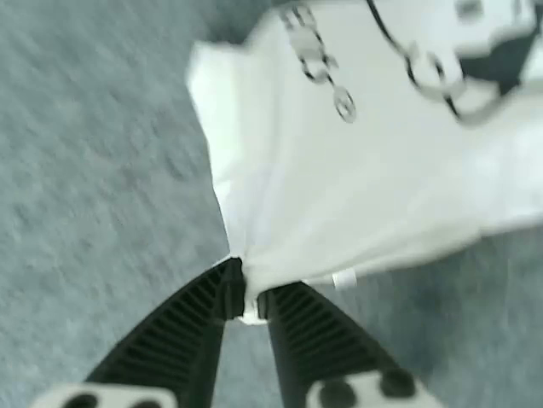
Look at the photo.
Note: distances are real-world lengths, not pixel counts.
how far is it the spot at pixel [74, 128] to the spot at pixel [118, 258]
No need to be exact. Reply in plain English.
The 3D distance between the spot at pixel [74, 128] and the spot at pixel [118, 258] comes to 8cm.
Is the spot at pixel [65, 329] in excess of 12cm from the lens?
yep
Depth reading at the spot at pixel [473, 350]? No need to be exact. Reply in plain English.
Measured from the camera, the spot at pixel [473, 350] is 25cm away.
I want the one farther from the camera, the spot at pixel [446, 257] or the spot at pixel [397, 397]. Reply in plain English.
From the camera's viewpoint, the farther of the spot at pixel [446, 257] and the spot at pixel [397, 397] is the spot at pixel [446, 257].
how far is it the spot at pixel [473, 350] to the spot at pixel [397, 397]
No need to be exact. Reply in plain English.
Between the spot at pixel [473, 350] and the spot at pixel [397, 397], the distance is 22cm.
